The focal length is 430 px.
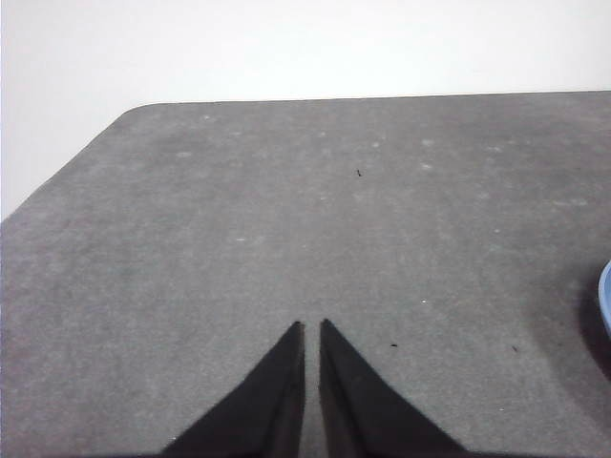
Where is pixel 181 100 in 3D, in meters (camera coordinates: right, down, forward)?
(-0.213, -0.210, 0.707)

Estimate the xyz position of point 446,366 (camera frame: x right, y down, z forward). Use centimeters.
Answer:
(7.8, 8.1, 25.5)

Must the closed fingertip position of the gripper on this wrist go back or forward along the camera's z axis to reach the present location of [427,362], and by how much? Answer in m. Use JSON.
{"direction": "forward", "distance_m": 0.135}

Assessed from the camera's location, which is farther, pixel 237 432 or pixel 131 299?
pixel 131 299

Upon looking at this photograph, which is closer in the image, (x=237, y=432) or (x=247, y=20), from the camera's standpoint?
(x=237, y=432)

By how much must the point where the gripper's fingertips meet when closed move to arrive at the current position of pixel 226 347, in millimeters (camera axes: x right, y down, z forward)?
(-55, 45, 149)

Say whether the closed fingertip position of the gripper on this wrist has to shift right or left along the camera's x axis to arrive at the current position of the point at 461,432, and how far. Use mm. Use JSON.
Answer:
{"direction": "right", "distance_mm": 74}

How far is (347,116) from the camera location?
2.080 feet

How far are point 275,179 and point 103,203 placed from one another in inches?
6.84

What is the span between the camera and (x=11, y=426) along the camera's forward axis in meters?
0.230

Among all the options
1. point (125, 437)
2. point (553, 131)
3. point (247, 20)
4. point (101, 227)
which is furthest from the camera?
point (247, 20)

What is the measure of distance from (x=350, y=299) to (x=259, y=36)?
50.1 cm

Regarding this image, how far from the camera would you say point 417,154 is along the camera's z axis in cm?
51.4

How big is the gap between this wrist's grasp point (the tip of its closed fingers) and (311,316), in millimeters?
172

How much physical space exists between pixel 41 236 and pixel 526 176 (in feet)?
1.557

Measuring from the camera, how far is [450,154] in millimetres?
512

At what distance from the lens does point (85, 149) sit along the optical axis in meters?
0.556

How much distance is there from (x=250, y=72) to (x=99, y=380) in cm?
54.8

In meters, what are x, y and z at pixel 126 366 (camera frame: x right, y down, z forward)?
(-0.112, 0.083, 0.262)

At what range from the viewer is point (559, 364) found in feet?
0.833

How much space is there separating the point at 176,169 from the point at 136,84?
28.0 centimetres

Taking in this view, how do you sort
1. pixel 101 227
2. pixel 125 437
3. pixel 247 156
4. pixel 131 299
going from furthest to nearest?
pixel 247 156 → pixel 101 227 → pixel 131 299 → pixel 125 437

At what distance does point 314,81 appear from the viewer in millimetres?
694

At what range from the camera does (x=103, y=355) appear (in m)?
0.270

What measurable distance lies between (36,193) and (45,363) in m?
0.259

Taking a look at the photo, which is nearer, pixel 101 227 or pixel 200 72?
pixel 101 227

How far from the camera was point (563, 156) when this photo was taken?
1.633 ft
